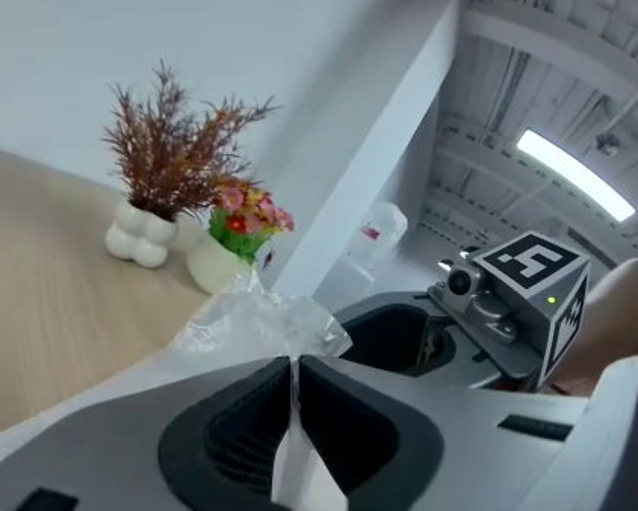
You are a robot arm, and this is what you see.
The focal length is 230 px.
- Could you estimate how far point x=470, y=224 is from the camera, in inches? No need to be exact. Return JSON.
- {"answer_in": 164}
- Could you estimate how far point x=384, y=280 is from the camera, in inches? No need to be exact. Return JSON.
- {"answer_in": 186}
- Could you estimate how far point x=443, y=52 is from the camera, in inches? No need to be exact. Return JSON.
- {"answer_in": 40}
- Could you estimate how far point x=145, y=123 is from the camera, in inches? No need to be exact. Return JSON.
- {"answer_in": 8}
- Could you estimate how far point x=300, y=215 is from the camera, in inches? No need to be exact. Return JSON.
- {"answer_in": 35}
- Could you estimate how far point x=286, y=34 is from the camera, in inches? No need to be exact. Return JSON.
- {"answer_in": 22}
